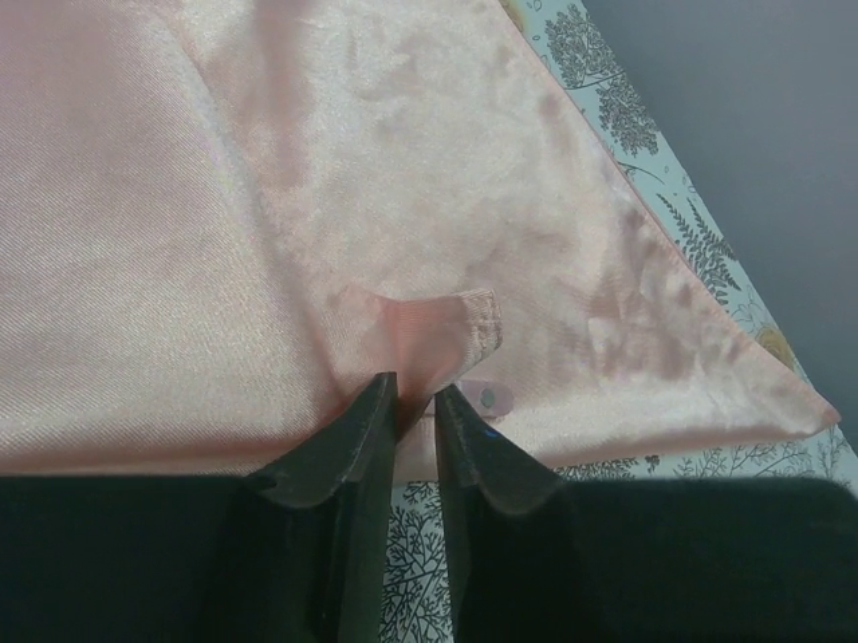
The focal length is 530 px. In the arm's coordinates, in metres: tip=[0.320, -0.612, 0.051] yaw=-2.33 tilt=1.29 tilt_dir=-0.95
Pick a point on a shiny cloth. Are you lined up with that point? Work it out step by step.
Shiny cloth: at (255, 190)
Where the gripper would land if lowered straight down: (413, 389)
Gap right in the image ≈ -0.049 m
Gap up in the image ≈ 0.056 m
Image right, in the arm's axes = (cos(yaw), sin(yaw)) = (cos(-2.33), sin(-2.33)) = (-0.688, -0.725)
Image up, in the arm's axes = (-sin(yaw), cos(yaw)) = (0.725, -0.688)
Move = gap right · image right + gap up · image up = -0.049 · (-0.688, -0.725) + 0.056 · (0.725, -0.688) = (0.074, -0.003) m
Target = tip + move = (0.320, -0.612) + (0.074, -0.003) = (0.394, -0.615) m
Distance to move = √(0.074² + (-0.003)²) = 0.074 m
Lined up (within 0.02 m)? 0.074 ≥ 0.02, so no
